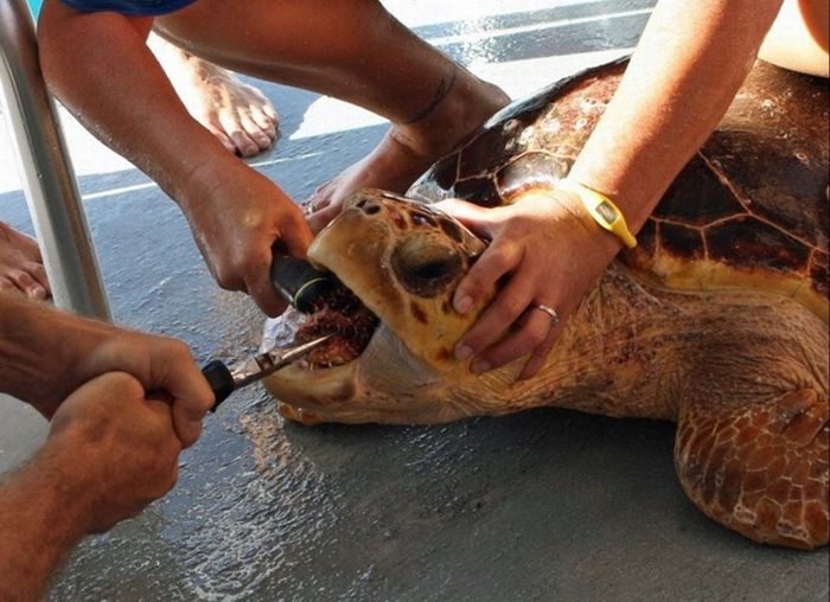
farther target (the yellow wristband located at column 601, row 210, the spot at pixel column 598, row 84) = The spot at pixel column 598, row 84
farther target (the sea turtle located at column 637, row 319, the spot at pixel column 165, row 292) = The spot at pixel column 165, row 292
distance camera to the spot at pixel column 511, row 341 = 1.41 metres
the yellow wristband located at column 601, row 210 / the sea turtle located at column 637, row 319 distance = 0.19 metres
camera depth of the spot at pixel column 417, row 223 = 1.44 metres
